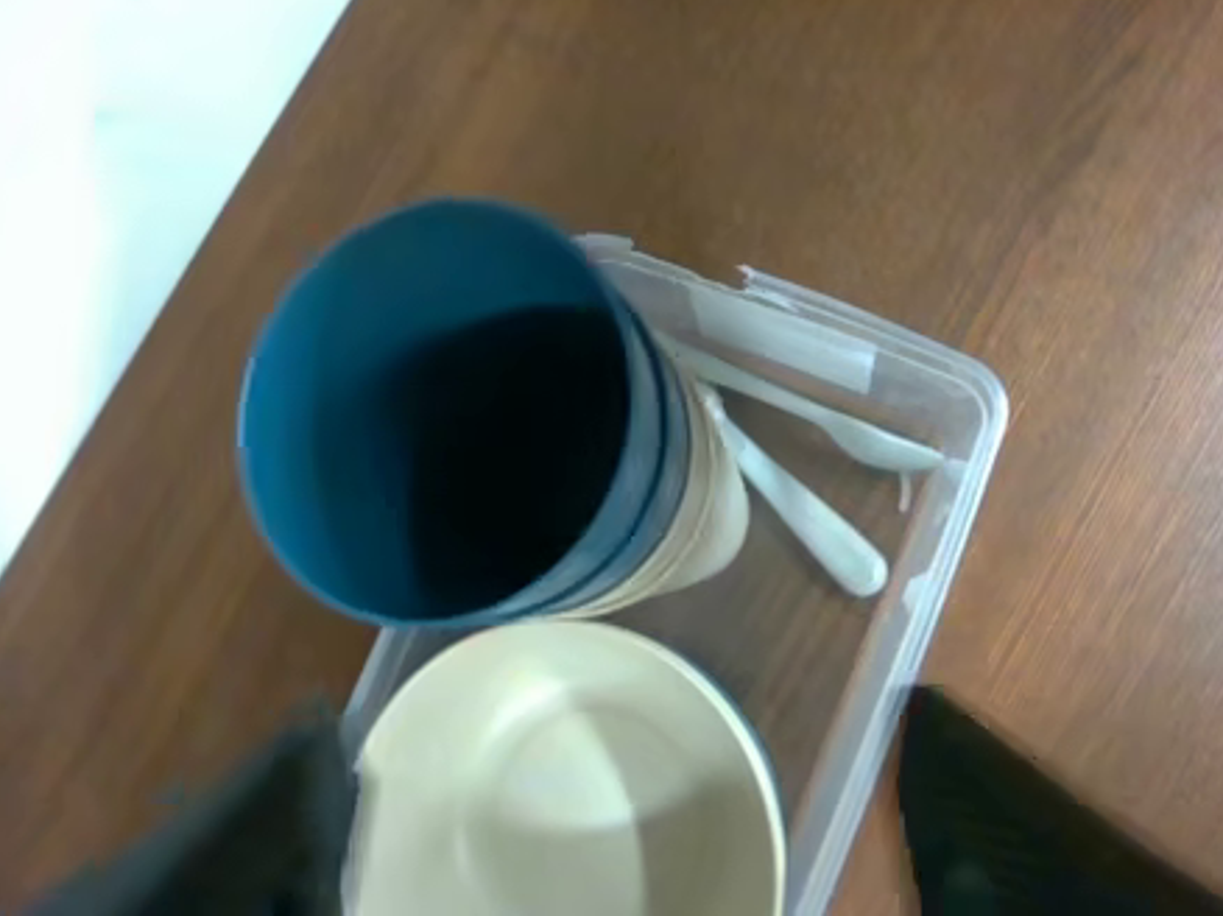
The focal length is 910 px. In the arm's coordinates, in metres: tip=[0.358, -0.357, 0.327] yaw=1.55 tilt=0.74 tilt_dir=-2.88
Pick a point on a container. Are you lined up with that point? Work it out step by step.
Container: pixel (813, 652)
Spot straight below the gripper: (811, 667)
Error right in the image ≈ 0.001 m
Error up in the image ≈ 0.006 m
Image right, in the arm's axes = (cos(yaw), sin(yaw)) = (cos(1.55), sin(1.55)) = (0.021, 1.000)
Image up, in the arm's axes = (-sin(yaw), cos(yaw)) = (-1.000, 0.021)
Move = error right × image right + error up × image up = 0.001 × (0.021, 1.000) + 0.006 × (-1.000, 0.021) = (-0.006, 0.001) m
Goal = tip + move = (0.358, -0.357) + (-0.006, 0.001) = (0.352, -0.356) m
Distance to move = √((-0.006)² + 0.001²) = 0.006 m
Lined up (within 0.02 m)? 0.006 < 0.02, so yes
